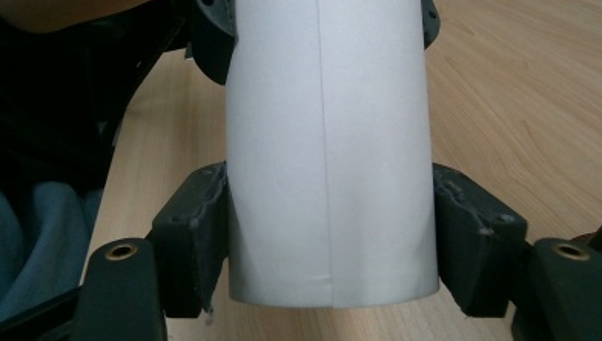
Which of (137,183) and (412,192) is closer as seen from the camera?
(412,192)

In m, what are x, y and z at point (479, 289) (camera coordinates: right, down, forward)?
(0.038, 0.025, 0.071)

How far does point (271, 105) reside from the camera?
78 millimetres

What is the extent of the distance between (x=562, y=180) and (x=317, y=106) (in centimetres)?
23.7

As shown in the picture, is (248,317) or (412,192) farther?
(248,317)

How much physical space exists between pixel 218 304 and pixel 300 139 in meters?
0.155

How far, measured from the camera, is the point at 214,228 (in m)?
0.077

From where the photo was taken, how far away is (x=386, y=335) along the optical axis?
0.175 meters

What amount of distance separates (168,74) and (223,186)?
0.368m

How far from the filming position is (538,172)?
0.783 ft

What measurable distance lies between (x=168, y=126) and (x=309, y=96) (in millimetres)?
285

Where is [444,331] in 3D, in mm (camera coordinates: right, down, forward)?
(74, 83, 174)

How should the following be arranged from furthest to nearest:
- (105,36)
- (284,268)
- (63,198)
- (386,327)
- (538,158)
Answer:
(105,36) → (63,198) → (538,158) → (386,327) → (284,268)

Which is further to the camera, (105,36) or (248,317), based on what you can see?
(105,36)

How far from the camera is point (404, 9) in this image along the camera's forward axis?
0.264 ft

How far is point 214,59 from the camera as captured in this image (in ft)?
0.290

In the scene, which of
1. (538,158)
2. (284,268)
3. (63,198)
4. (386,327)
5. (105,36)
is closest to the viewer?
(284,268)

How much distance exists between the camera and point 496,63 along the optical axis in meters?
0.340

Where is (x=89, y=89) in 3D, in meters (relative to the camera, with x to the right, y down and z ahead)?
(-0.236, -0.090, 0.366)

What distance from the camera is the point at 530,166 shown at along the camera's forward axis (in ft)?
0.797

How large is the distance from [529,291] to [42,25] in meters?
0.385

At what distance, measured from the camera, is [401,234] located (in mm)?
77

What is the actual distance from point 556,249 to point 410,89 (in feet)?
0.145
